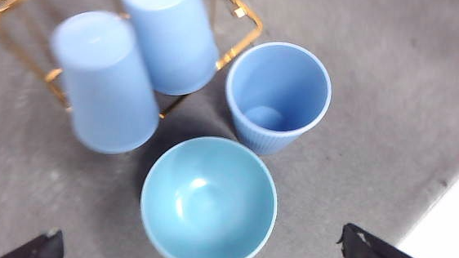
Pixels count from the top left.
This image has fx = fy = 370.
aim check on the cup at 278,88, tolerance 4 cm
no
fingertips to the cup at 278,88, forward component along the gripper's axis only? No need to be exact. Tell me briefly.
That'd be 26 cm.
